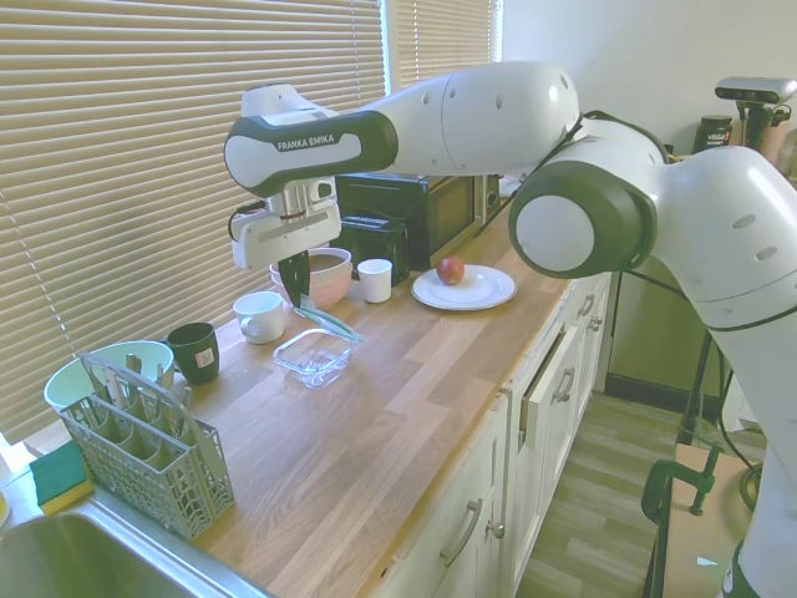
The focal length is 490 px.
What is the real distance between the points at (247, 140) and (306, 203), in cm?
18.9
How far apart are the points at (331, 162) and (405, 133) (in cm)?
9.1
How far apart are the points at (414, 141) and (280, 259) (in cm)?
37.3
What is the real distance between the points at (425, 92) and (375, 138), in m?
0.068
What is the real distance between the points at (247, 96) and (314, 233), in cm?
23.2
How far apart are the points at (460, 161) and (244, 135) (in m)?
0.263
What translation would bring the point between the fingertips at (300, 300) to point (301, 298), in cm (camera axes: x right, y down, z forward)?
0.5, -0.4, -1.3
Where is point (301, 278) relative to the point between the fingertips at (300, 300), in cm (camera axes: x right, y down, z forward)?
0.7, -3.8, -2.5
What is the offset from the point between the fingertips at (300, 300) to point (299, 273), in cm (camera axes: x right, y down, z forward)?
0.3, -4.7, -2.8
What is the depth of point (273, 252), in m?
0.772
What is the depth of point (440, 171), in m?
0.540
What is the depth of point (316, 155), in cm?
55.1
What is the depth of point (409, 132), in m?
0.509
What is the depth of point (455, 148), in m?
0.507
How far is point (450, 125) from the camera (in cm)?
49.6
